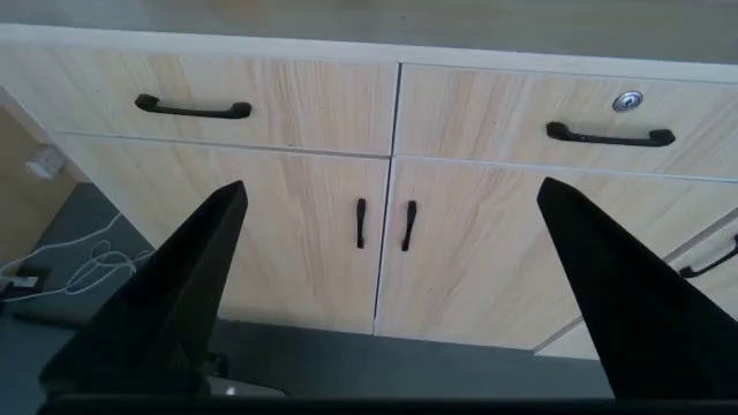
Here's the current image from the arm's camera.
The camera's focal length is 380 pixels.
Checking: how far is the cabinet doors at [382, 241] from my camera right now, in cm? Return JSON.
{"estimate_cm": 65.1}
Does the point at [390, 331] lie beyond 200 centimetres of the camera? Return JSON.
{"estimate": false}
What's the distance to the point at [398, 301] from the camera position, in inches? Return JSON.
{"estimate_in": 35.7}
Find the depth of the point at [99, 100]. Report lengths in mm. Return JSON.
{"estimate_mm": 418}
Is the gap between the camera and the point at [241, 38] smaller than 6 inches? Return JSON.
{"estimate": false}
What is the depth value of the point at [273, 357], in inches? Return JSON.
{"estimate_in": 43.4}
